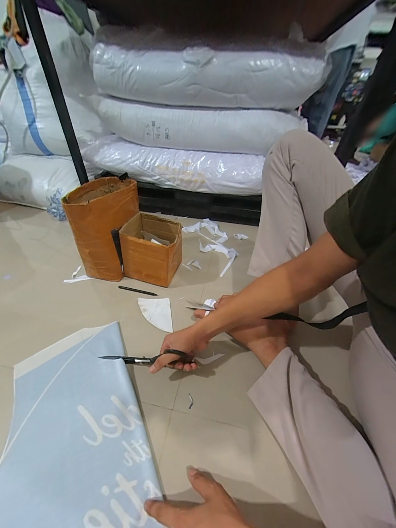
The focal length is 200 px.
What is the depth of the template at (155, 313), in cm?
57.8
